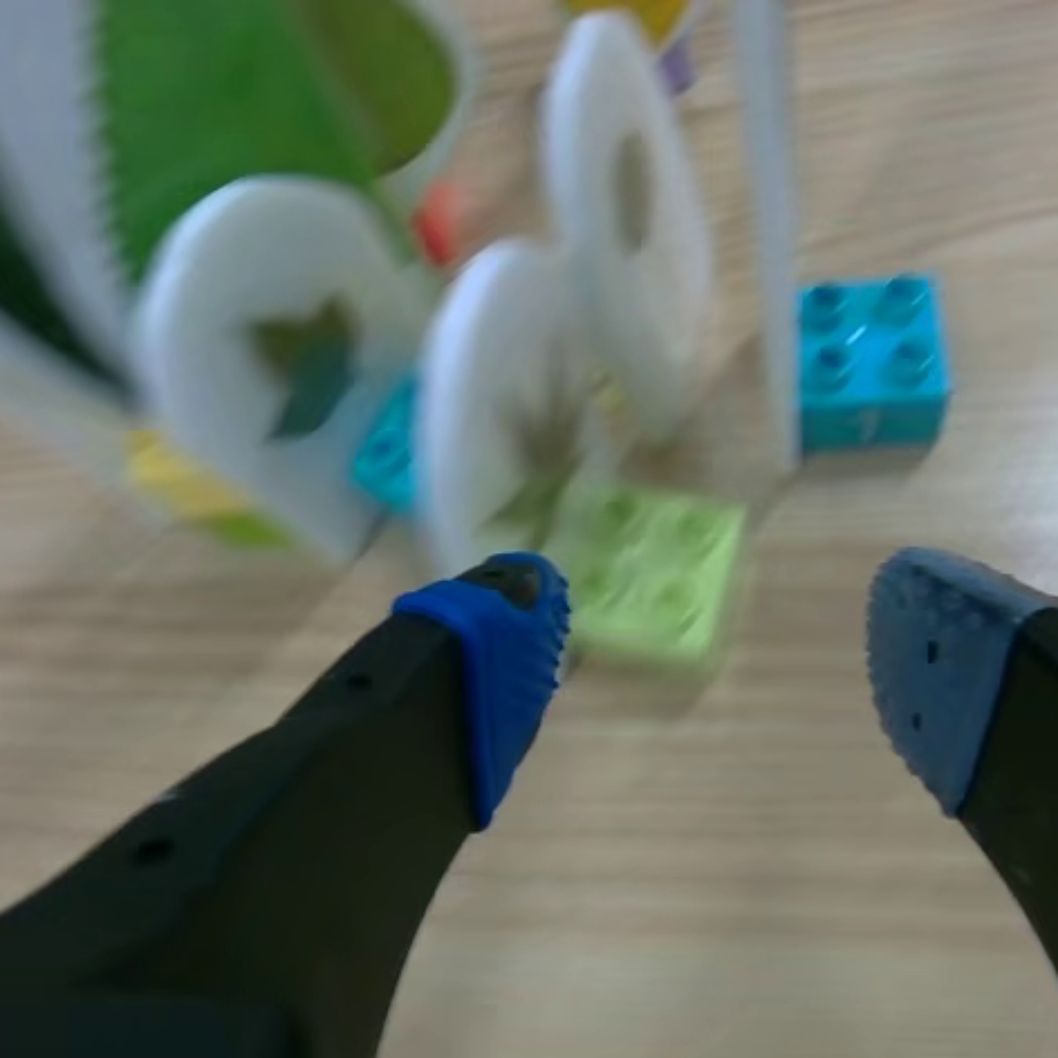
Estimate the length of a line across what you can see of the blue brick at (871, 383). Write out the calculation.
Real span ≈ 3.6 cm
Endpoints: (864, 282), (876, 447)
Span in pixels = √((876 - 864)² + (447 - 282)²) = 165 px
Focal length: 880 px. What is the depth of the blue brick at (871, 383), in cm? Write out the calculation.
Depth = focal length × real span / span in pixels = 880 × 3.6 / 165 = 19.2 cm
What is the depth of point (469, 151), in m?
0.267
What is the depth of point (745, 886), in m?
0.168
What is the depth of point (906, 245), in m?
0.219
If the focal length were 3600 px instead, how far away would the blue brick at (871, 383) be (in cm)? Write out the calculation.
Depth = focal length × real span / span in pixels = 3600 × 3.6 / 165 = 78.5 cm
